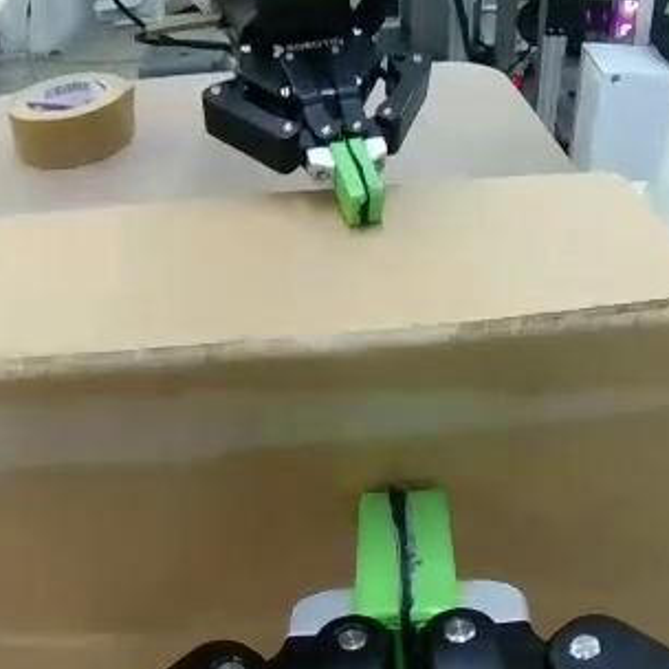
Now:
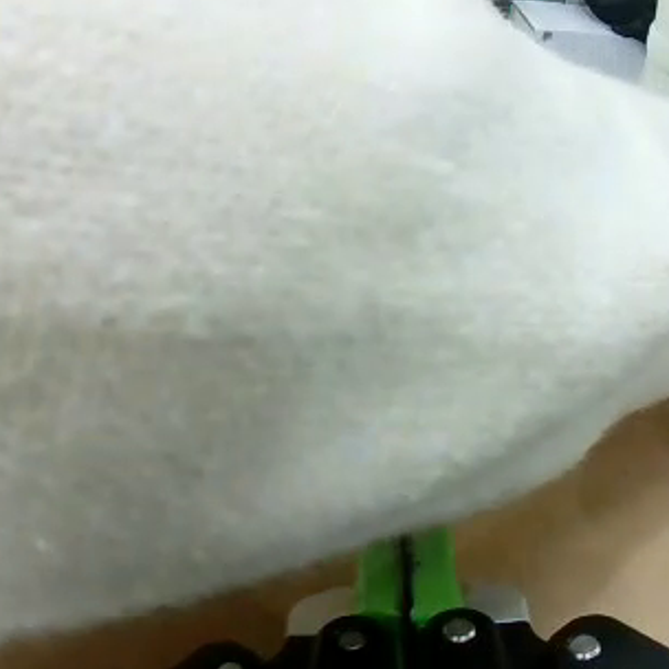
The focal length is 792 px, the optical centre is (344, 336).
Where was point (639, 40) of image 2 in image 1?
out of view
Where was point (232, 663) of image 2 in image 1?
on the gripper
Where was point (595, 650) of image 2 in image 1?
on the gripper
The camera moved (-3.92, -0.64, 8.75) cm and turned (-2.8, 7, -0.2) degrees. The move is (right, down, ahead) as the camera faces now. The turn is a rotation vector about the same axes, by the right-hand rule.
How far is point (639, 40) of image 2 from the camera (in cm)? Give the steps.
In image 1: out of view, so can't triangulate
Estimated depth ≈ 185.1 cm
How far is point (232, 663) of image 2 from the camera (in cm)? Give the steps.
In image 1: it moves with the camera, so can't triangulate
Estimated depth ≈ 9.8 cm
